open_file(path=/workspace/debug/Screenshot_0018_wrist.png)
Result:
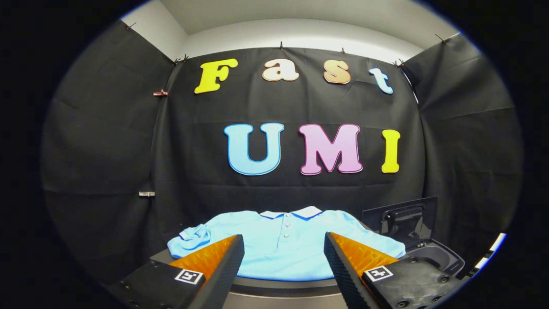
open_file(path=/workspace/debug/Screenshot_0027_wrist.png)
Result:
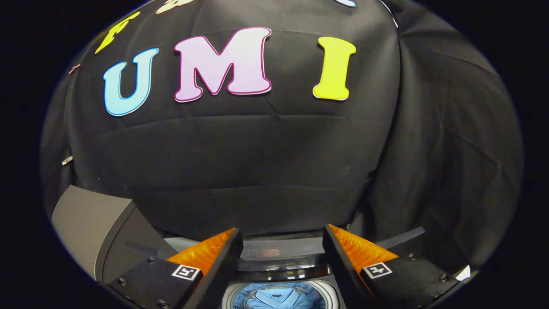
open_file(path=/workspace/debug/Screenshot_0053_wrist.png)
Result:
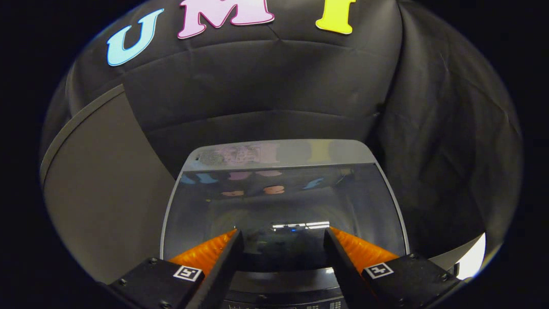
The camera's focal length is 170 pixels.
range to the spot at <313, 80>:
60.0 centimeters.
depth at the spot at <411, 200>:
58.4 centimeters.
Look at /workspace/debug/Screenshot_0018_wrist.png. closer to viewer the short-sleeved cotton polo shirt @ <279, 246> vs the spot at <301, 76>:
The short-sleeved cotton polo shirt @ <279, 246>.
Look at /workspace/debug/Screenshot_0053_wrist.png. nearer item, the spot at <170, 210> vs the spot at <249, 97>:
The spot at <170, 210>.
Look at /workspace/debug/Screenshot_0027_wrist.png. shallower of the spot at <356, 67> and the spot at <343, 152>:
The spot at <356, 67>.
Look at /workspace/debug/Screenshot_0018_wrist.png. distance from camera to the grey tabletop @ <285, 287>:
13.6 centimeters.
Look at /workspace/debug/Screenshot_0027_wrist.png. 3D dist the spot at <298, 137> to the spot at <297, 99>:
16.4 centimeters.
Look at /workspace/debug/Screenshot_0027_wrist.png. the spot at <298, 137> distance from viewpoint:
64.4 centimeters.
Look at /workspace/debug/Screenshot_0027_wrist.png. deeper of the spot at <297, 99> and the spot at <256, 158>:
The spot at <256, 158>.
